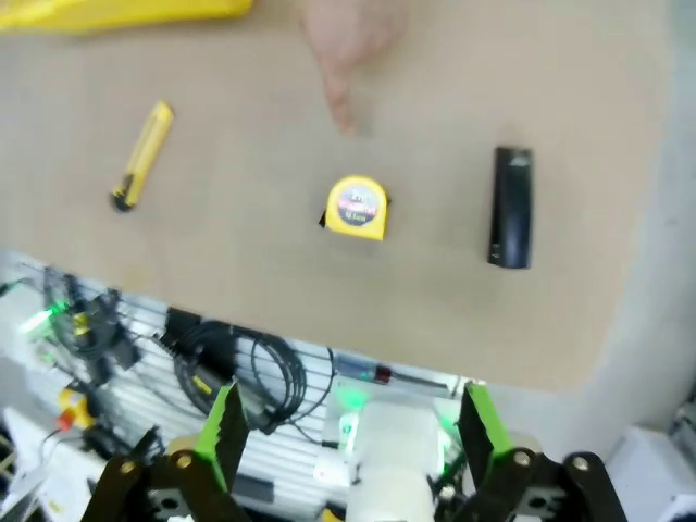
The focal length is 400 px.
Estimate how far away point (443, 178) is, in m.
0.38
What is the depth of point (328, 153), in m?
0.39
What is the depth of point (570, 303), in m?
0.40
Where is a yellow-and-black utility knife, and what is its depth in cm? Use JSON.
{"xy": [143, 156], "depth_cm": 41.1}
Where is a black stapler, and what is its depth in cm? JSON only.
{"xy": [511, 208], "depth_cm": 33.8}
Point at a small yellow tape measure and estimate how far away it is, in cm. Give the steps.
Position in the image: (356, 208)
Edge pixels: (328, 200), (388, 211)
Size in the image = √((388 − 328)² + (211 − 200)²) = 61 px
Physical size ≈ 5.9 cm
Distance = focal length × physical size ÷ size in the image = 400 × 5.9 ÷ 61 = 38.7 cm
